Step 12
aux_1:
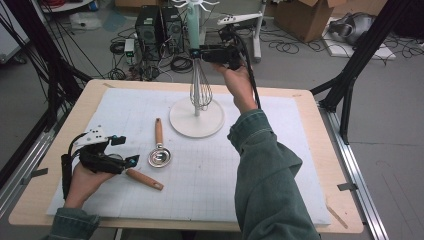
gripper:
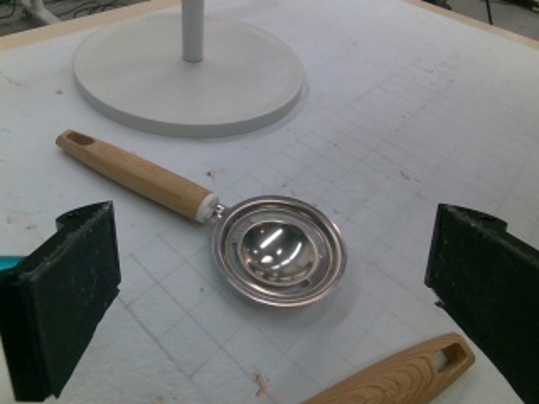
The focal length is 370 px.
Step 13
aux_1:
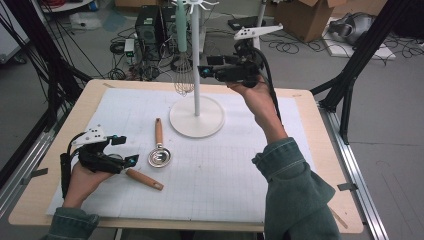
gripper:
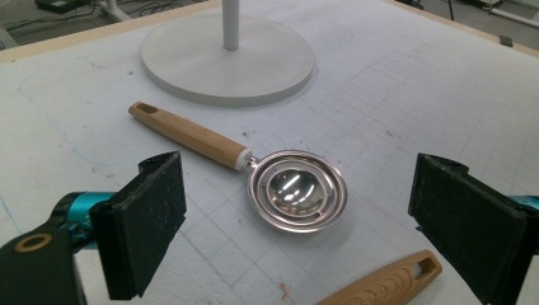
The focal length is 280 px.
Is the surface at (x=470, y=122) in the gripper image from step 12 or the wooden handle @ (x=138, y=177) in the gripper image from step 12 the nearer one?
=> The wooden handle @ (x=138, y=177) in the gripper image from step 12 is closer.
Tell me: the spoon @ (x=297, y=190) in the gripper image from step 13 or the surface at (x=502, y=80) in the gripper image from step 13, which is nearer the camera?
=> The spoon @ (x=297, y=190) in the gripper image from step 13 is closer to the camera.
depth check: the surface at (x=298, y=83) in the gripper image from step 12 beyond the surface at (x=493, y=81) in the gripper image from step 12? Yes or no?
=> No
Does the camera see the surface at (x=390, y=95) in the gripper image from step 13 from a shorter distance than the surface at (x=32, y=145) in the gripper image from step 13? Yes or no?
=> No
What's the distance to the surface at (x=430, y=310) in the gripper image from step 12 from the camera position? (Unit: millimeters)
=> I'd estimate 208 mm.
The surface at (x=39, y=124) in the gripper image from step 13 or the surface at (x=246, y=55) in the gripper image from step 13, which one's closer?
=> Pretty sure it's the surface at (x=39, y=124) in the gripper image from step 13.
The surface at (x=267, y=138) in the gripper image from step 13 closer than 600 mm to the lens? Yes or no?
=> Yes
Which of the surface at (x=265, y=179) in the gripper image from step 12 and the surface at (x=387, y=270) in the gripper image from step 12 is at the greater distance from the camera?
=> The surface at (x=265, y=179) in the gripper image from step 12 is farther.
